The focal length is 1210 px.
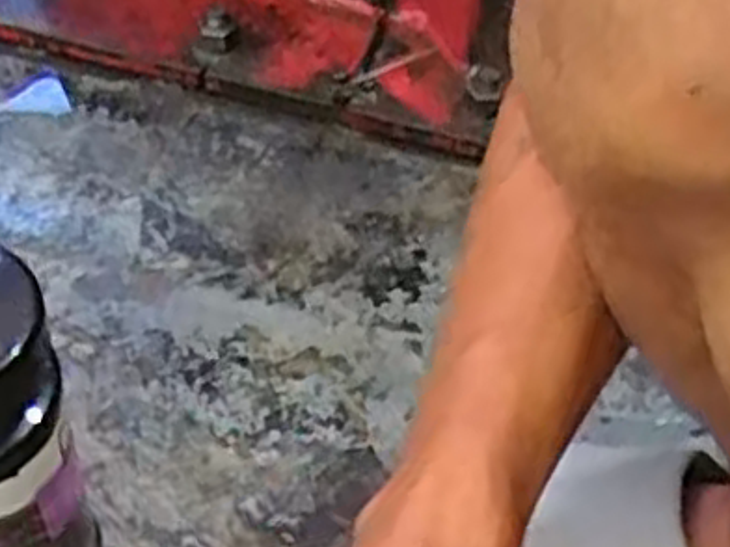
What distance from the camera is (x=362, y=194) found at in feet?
2.688

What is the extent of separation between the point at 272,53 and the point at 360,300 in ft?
0.695

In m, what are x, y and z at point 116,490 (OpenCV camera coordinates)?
(-0.137, 0.119, 0.653)

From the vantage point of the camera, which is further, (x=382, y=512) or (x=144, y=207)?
(x=144, y=207)

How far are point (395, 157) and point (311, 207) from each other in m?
0.074

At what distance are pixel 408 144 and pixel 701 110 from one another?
0.610 meters

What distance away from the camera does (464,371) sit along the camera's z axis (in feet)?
1.240

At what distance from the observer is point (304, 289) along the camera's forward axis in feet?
2.492

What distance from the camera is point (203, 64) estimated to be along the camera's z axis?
856mm

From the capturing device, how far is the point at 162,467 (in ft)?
2.185

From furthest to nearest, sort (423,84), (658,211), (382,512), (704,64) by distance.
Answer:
1. (423,84)
2. (382,512)
3. (658,211)
4. (704,64)

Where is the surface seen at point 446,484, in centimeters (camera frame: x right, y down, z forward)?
(2.3, 6.2, 35.2)

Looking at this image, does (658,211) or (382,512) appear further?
(382,512)

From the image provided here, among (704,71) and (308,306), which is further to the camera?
(308,306)

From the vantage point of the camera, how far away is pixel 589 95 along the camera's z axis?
0.840ft

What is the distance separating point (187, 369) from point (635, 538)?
0.900ft

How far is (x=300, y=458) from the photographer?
26.74 inches

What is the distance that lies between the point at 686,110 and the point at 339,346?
0.506m

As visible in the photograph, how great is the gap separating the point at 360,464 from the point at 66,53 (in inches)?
15.53

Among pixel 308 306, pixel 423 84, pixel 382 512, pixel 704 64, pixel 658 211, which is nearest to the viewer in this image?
pixel 704 64

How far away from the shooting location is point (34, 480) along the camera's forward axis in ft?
1.564

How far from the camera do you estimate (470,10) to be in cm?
85.2

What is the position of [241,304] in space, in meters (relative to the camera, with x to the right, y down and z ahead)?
(-0.077, 0.019, 0.747)
